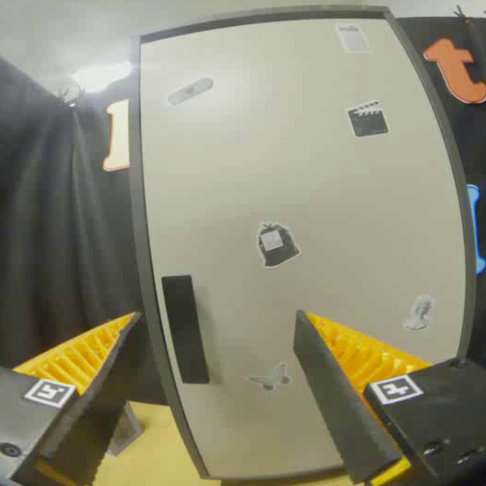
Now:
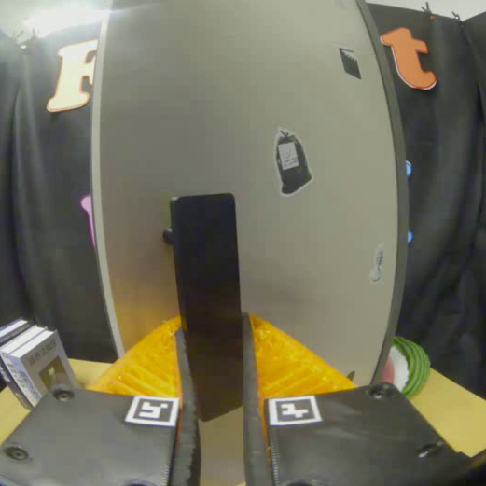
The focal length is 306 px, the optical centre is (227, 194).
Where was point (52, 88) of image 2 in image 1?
[106, 147]
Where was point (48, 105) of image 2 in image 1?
[105, 165]
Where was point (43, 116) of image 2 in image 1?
[100, 175]
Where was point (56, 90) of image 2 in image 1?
[110, 150]
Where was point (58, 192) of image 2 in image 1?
[122, 250]
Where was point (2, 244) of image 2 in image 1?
[71, 298]
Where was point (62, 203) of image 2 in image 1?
[127, 261]
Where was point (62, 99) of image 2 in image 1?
[117, 158]
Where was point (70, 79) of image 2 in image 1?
[122, 138]
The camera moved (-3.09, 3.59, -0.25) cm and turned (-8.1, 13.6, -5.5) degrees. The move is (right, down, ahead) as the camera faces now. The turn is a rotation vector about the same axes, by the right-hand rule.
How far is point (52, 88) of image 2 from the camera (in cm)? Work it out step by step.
Match in image 1: (106, 147)
Lens distortion: too large to triangulate
Depth ≈ 86.2 cm
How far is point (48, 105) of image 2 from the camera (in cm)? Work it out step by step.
Match in image 1: (105, 165)
Lens distortion: too large to triangulate
Depth ≈ 85.4 cm
